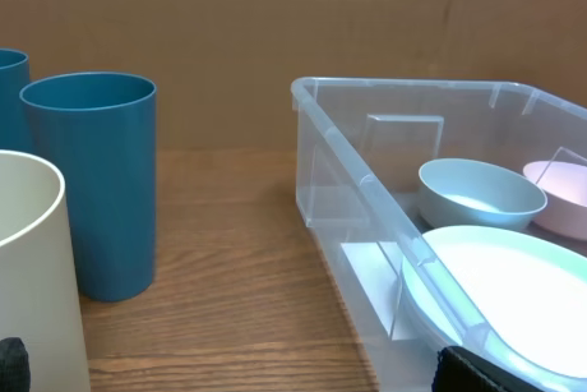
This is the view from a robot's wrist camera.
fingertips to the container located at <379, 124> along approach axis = 38.5 cm
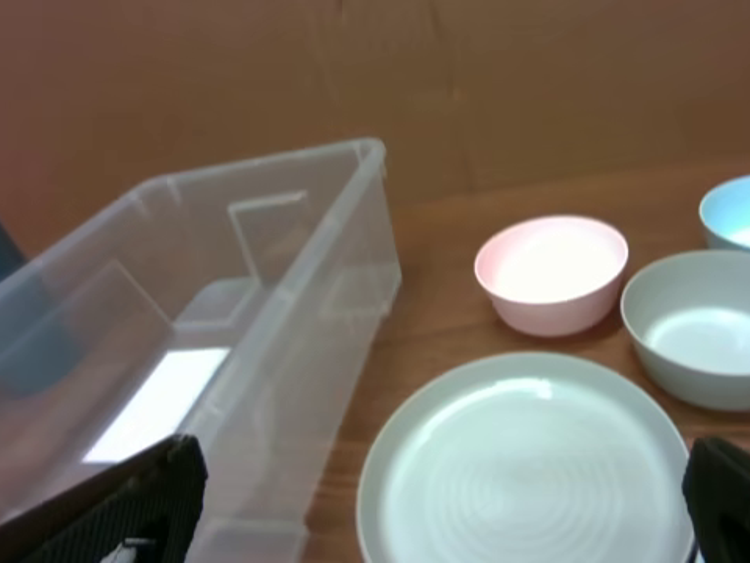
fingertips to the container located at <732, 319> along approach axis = 24.7 cm
